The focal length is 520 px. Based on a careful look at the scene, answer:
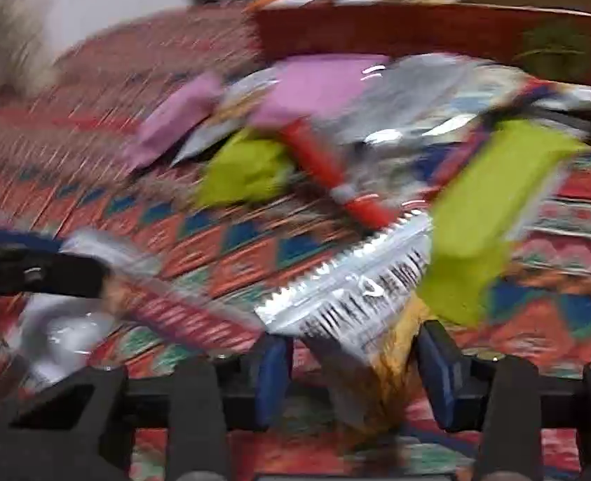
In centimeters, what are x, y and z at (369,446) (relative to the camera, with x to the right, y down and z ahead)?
(2.4, 7.2, 17.1)

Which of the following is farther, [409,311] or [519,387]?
[409,311]

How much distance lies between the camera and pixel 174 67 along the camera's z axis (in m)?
0.588

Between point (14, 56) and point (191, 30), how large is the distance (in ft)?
0.898

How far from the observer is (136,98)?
1.725 ft

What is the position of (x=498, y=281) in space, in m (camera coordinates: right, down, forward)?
(0.090, 0.019, 0.220)

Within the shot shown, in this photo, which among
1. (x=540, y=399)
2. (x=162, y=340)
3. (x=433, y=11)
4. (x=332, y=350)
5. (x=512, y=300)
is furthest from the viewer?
(x=433, y=11)

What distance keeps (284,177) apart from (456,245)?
12.8 centimetres

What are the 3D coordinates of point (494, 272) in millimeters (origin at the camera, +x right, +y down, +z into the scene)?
(85, 15, 214)

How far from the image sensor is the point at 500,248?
217 mm

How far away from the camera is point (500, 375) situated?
0.289 feet

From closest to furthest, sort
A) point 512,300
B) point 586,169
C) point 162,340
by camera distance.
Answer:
point 512,300 < point 162,340 < point 586,169

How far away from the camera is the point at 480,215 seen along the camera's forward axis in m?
0.224

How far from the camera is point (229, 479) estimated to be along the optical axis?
62mm

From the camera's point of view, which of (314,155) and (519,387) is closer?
(519,387)

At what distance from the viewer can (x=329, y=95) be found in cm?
32.3

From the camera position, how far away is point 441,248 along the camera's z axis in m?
0.216

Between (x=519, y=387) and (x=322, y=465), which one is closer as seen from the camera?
(x=519, y=387)

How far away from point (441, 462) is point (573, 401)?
8.9 cm

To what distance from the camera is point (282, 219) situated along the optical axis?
0.959 feet

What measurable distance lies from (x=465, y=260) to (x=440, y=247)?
0.013 metres

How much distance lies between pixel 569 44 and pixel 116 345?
0.345 metres

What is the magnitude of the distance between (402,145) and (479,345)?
11.0 cm
